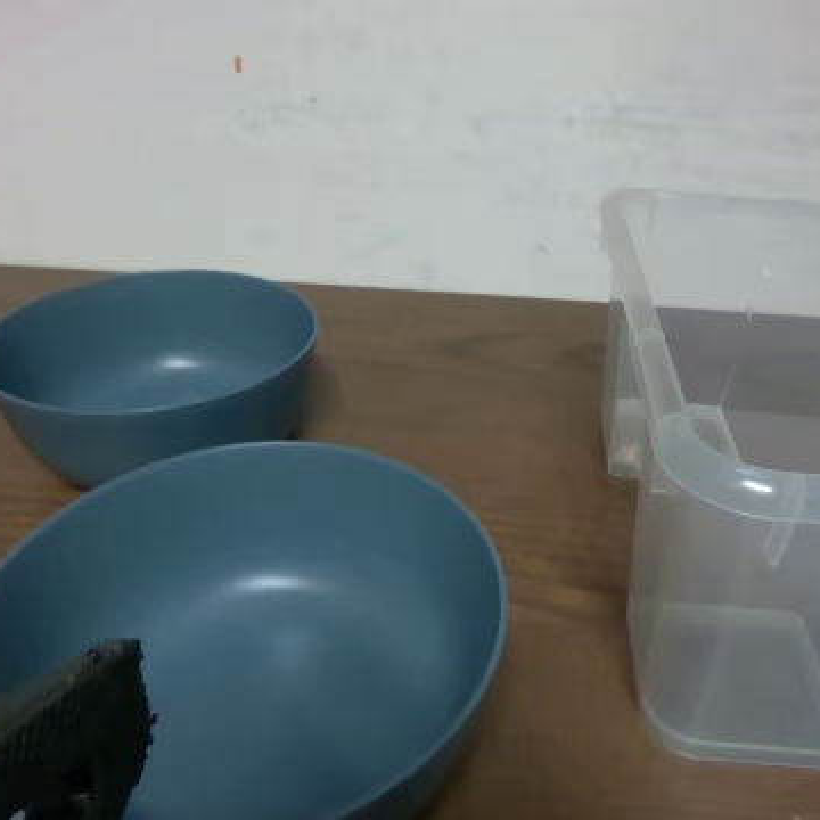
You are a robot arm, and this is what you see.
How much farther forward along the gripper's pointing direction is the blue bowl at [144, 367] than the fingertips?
approximately 0.35 m
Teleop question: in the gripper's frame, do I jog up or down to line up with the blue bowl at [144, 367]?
down
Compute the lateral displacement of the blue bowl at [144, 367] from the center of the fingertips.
0.21 m left
